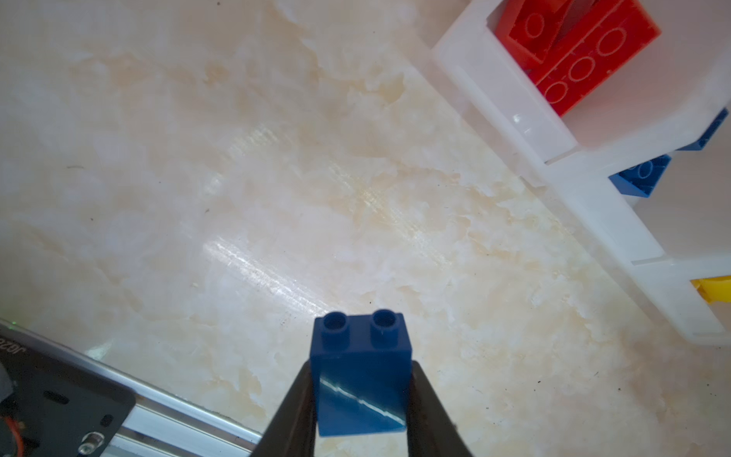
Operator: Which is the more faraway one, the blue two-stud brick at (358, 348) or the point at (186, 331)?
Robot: point at (186, 331)
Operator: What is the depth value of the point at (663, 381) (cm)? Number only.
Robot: 31.4
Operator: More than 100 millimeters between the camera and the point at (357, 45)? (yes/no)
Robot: Yes
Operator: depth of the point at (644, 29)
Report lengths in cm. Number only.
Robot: 14.5
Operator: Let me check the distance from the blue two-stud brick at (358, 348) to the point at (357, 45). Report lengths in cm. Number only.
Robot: 17.2
